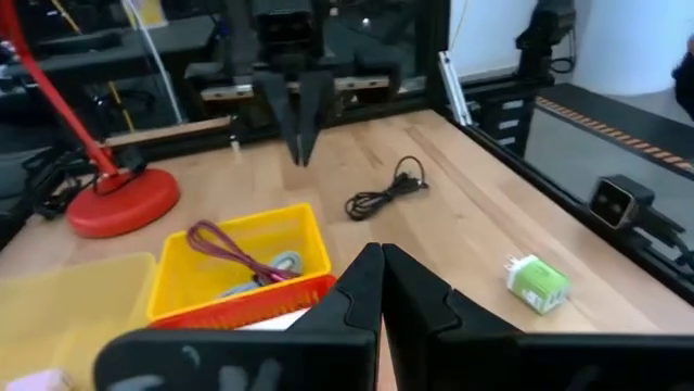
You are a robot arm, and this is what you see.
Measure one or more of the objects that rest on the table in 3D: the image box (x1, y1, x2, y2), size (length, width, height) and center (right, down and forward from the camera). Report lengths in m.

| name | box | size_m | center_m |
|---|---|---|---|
| green white power adapter | [506, 255, 570, 315] | [0.047, 0.028, 0.033] | [0.166, 0.082, 0.310] |

